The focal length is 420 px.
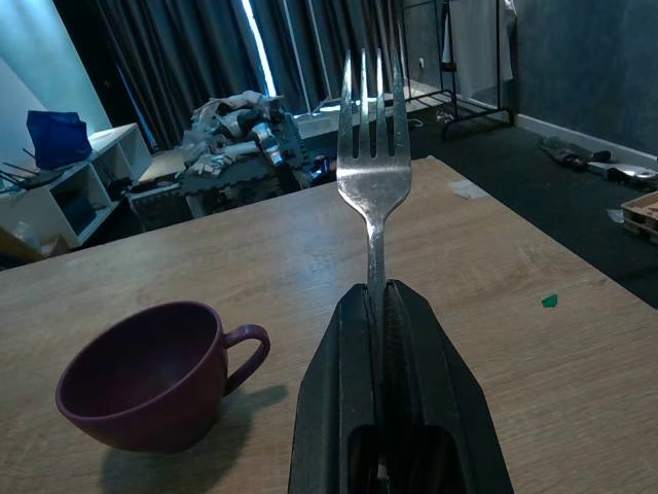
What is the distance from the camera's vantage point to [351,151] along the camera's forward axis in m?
0.140

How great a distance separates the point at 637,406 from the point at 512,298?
10.2 cm

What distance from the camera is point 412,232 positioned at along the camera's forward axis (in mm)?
419

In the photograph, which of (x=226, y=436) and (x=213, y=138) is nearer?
(x=226, y=436)

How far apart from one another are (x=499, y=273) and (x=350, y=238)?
0.156 meters

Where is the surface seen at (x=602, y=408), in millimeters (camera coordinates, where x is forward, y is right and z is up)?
(216, 141, -85)

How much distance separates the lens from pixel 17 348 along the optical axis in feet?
1.315

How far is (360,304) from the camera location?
92 millimetres

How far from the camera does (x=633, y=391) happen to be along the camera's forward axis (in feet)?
0.721

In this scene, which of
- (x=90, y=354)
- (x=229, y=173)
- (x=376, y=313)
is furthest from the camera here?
(x=229, y=173)

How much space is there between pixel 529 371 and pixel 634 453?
0.199ft

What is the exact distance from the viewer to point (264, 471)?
0.230 meters

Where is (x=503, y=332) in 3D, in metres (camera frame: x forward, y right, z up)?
(0.277, 0.115, -0.059)

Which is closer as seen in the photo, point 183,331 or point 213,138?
point 183,331

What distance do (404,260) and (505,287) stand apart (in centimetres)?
9.2

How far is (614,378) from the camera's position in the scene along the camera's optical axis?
0.229m

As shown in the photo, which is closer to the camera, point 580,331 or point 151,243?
point 580,331

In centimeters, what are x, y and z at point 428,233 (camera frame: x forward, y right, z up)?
(41.0, 9.7, 1.0)

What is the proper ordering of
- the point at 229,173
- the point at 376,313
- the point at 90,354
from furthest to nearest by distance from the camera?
the point at 229,173 > the point at 90,354 > the point at 376,313

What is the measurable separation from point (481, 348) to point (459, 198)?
0.744 feet

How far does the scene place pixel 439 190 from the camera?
48.6 cm

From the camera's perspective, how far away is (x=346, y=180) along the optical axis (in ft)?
0.435

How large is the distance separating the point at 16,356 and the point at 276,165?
1.207 metres
